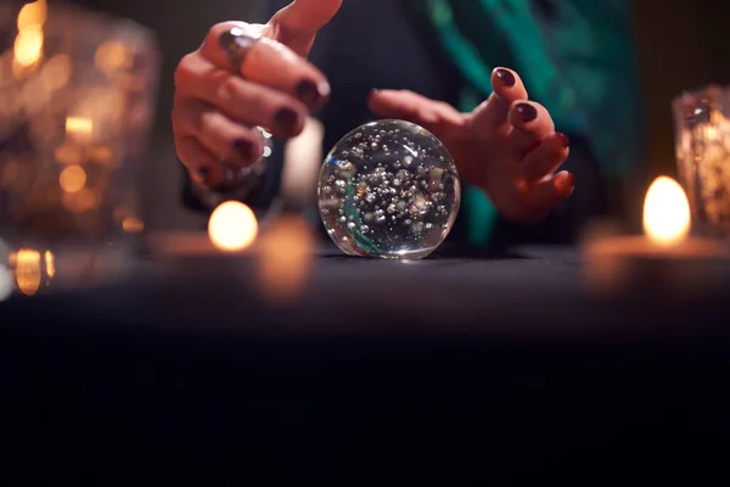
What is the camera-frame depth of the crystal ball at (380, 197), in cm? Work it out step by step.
Edges: (317, 189), (460, 189)
Actual size across the view ≈ 11.1 cm
Size in pixels = 460 − 317 = 143 px
Focal length ≈ 570 px
Depth = focal length × actual size / size in pixels = 570 × 11.1 / 143 = 44.2 cm
